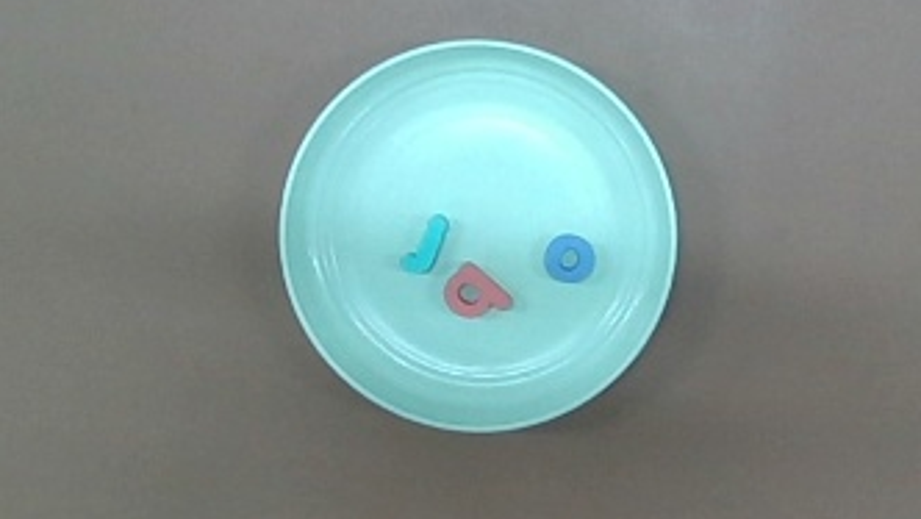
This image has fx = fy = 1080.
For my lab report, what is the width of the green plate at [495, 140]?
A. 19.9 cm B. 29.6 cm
A
